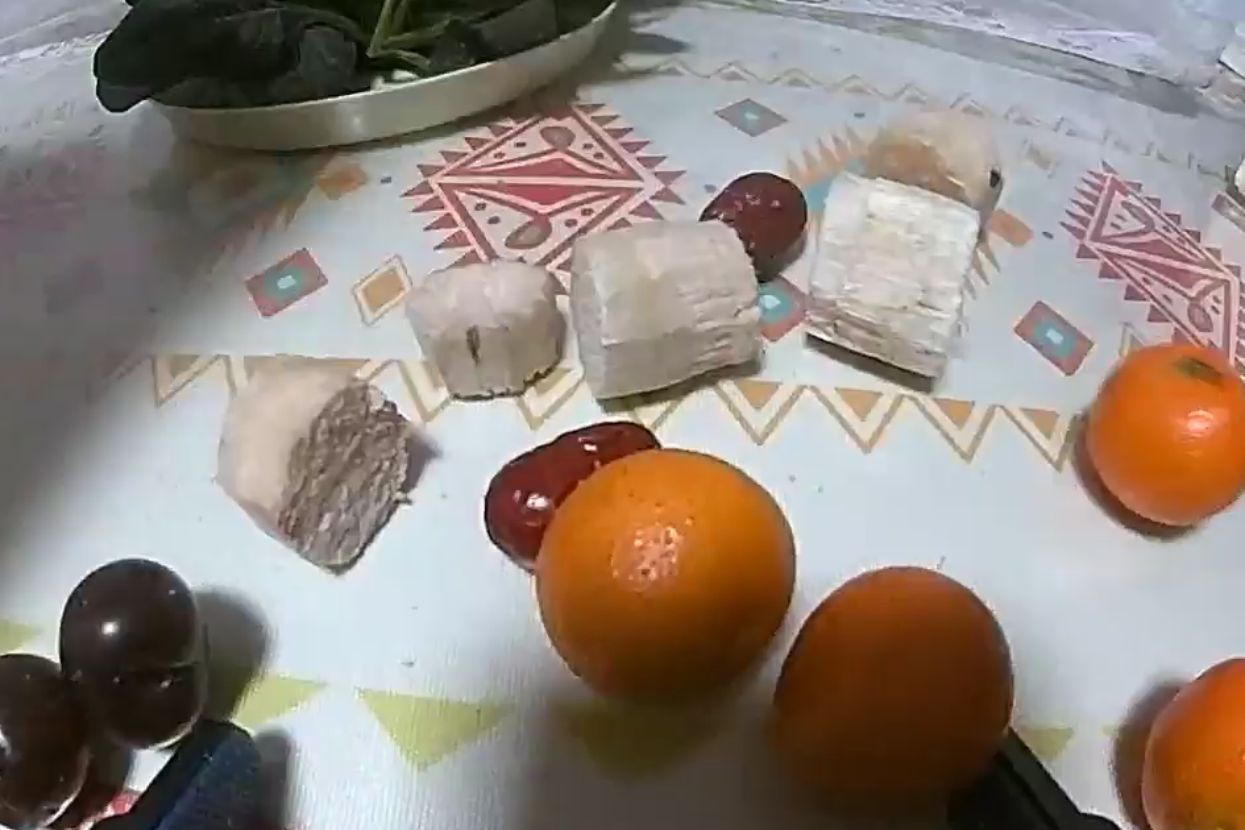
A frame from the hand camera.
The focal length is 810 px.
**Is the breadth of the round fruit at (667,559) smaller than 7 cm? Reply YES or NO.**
YES

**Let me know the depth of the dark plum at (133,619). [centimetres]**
Somewhere near 9.6 cm.

